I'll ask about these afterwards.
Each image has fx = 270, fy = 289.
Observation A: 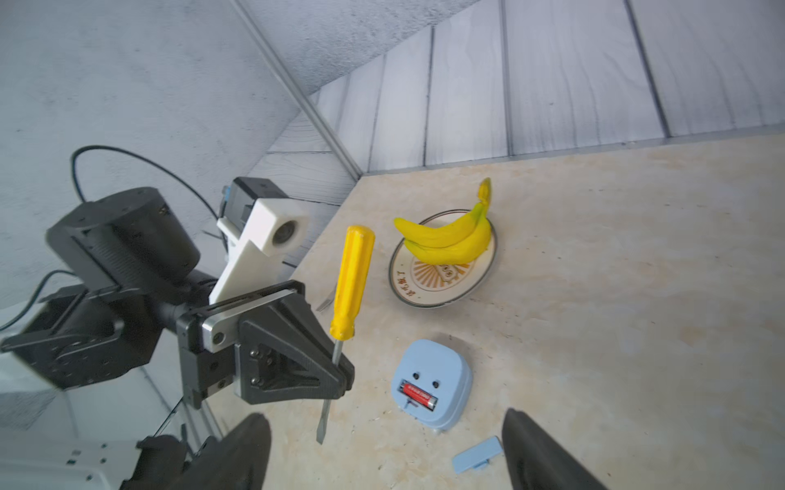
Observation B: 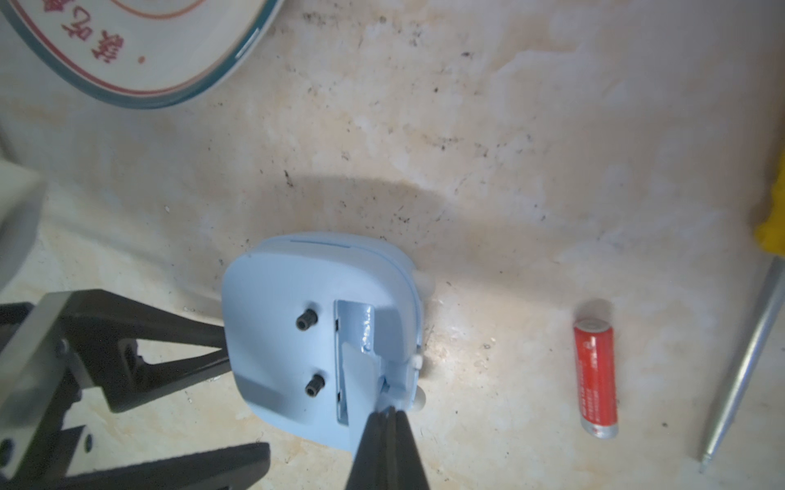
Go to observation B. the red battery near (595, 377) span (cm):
5.0
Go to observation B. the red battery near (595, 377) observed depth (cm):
11.4
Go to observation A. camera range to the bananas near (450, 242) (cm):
43.1
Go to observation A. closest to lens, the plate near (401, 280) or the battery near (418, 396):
battery
